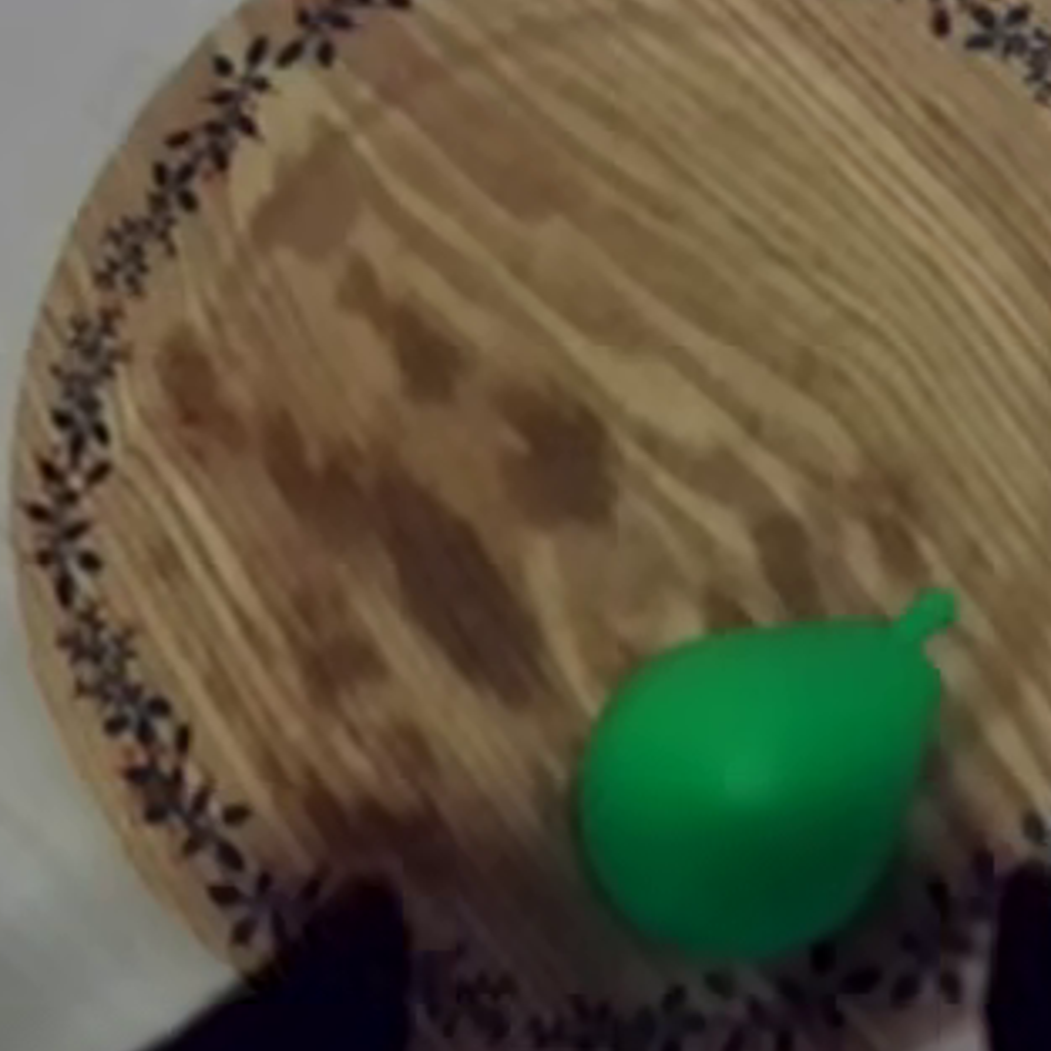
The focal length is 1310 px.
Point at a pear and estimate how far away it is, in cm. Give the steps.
Pixel: (753, 787)
Endpoints: (747, 630), (812, 942)
Size in pixels = sqrt((812 - 747)**2 + (942 - 630)**2) = 319 px
True size ~ 6.9 cm
Distance = focal length * true size / size in pixels = 1310 * 6.9 / 319 = 28.3 cm
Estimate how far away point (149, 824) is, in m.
0.317
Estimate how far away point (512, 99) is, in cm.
33.0
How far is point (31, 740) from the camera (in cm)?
33.5
